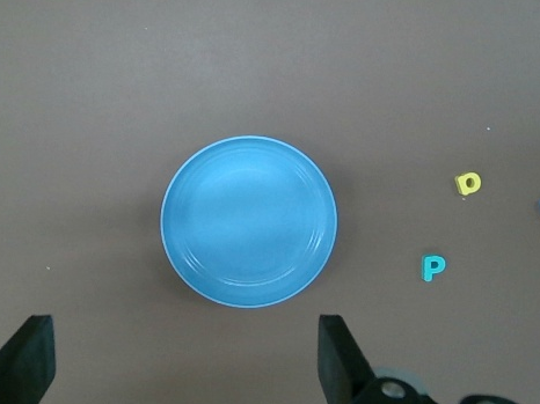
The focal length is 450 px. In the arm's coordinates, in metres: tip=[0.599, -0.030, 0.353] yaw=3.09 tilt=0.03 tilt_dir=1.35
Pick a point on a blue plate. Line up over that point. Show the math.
Blue plate: at (249, 222)
Going straight down, the gripper lands at: (208, 173)
Offset right in the picture ≈ 0.046 m
Offset up in the picture ≈ -0.059 m
Picture right, in the arm's axes = (cos(yaw), sin(yaw)) = (cos(3.09), sin(3.09)) = (-0.999, 0.052)
Picture up, in the arm's axes = (-sin(yaw), cos(yaw)) = (-0.052, -0.999)
Move = offset right × picture right + offset up × picture up = 0.046 × (-0.999, 0.052) + (-0.059) × (-0.052, -0.999) = (-0.043, 0.061) m
Goal = tip + move = (0.599, -0.030) + (-0.043, 0.061) = (0.556, 0.031) m
Length of the move = √((-0.043)² + 0.061²) = 0.075 m
Lined up before the move (within 0.02 m)? 0.075 ≥ 0.02, so no
